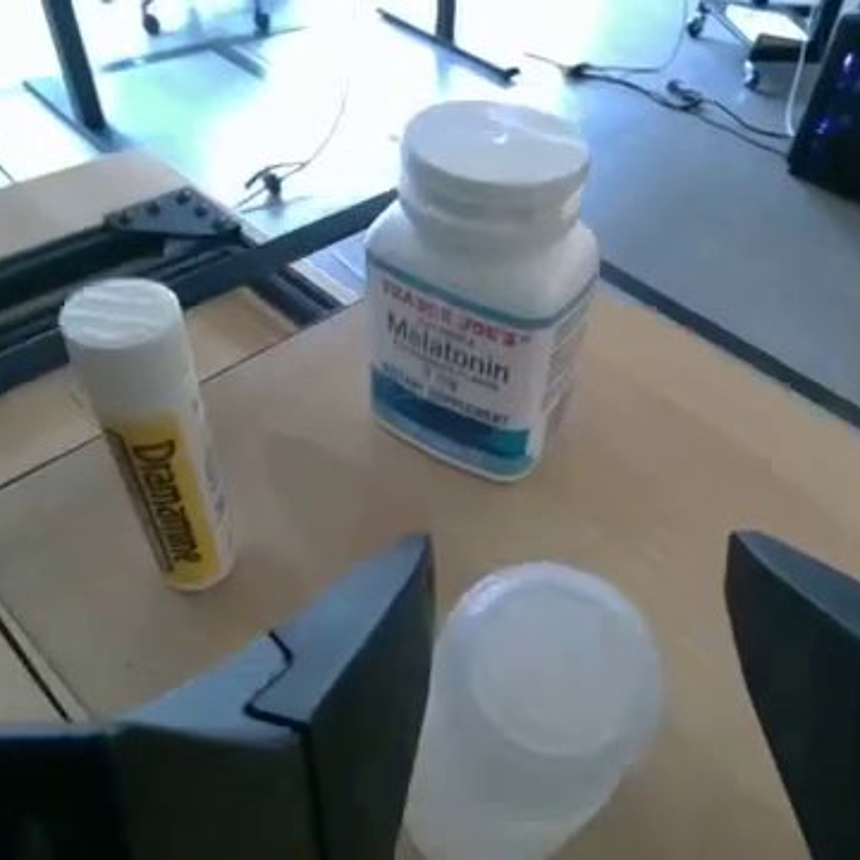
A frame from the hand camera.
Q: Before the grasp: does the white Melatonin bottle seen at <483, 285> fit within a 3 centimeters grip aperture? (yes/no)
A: No
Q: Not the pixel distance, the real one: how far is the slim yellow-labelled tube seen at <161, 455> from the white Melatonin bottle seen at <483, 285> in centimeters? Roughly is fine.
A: ~7 centimeters
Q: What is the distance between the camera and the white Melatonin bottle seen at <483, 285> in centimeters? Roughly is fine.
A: ~16 centimeters
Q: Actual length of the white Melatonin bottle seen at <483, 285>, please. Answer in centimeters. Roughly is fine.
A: ~9 centimeters
